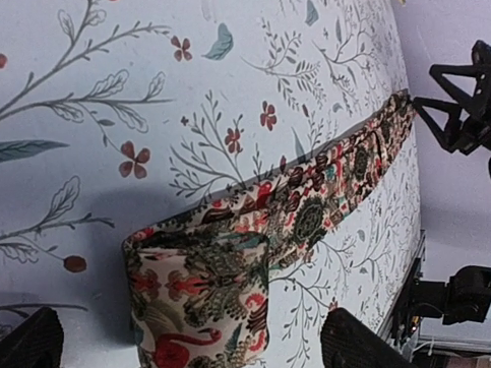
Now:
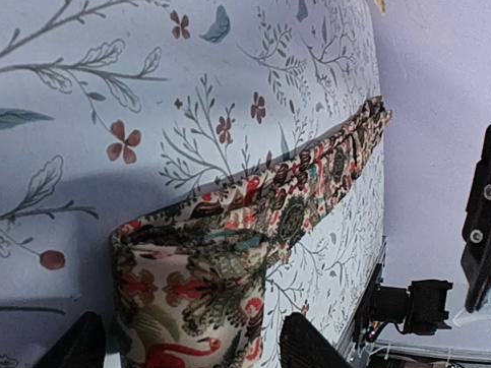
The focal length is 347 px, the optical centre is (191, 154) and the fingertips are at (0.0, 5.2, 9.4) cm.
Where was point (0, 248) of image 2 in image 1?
[29, 255]
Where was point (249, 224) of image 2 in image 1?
[260, 226]
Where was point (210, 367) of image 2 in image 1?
[213, 356]
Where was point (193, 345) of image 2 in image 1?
[195, 335]
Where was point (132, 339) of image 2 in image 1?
[144, 330]
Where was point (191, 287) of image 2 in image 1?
[190, 283]
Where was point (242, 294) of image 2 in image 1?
[240, 290]
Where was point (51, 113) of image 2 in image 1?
[66, 140]
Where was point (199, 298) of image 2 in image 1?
[198, 293]
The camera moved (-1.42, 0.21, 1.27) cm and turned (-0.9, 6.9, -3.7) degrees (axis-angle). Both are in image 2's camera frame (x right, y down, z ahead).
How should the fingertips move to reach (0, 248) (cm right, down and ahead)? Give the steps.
In image 1: (29, 255)
Lens distortion: too large to triangulate
Depth by eye: about 7.5 cm
Right of the camera: about -4.7 cm
Down from the camera: about 2.3 cm
Offset = (right, down, depth) - fingertips = (-4.7, 2.3, 7.5) - (0.0, 5.2, 9.4) = (-4.7, -2.9, -1.9) cm
Is that point where the fingertips would close? no
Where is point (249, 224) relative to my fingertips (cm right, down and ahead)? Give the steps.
In image 1: (260, 226)
Lens distortion: small
Corrected for the turn = (260, 226) rotated by (0.9, -6.9, 3.7) degrees = (213, 222)
Shift in x = 213 - 249 = -36 px
Pixels from centre = 213 - 191 = 22 px
Depth = (focal length * move right - pixels from centre * move ahead) / shift = (347 * (-1.42) - 22 * 1.27) / (-36) = (-492.74 - 27.94) / (-36) = -520.68 / (-36) = 14.5 cm
Right of the camera = (x - centre x) * depth / focal length = (249 - 191) * 14.5 / 347 = 2.4 cm
Down from the camera = (y - centre y) * depth / focal length = (224 - 154) * 14.5 / 347 = 2.9 cm
Offset = (right, down, depth) - fingertips = (2.4, 2.9, 14.5) - (0.0, 5.2, 9.4) = (2.4, -2.3, 5.1) cm
Is that point where the fingertips would close? no
